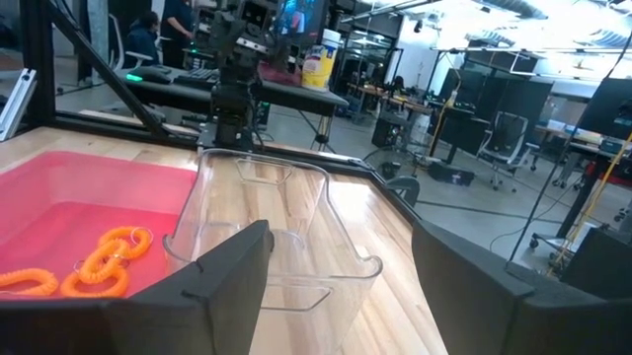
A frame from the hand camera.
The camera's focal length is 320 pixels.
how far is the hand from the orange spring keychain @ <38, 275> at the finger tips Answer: 31.9cm
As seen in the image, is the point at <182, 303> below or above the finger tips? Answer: below
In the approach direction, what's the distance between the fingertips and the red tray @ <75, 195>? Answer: 28.3cm
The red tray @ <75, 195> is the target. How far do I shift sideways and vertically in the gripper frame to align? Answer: left 32.1cm, down 11.0cm
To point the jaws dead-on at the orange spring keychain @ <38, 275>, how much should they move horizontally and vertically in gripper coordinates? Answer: left 25.8cm, down 12.5cm
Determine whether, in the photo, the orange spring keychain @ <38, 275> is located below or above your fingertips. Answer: below
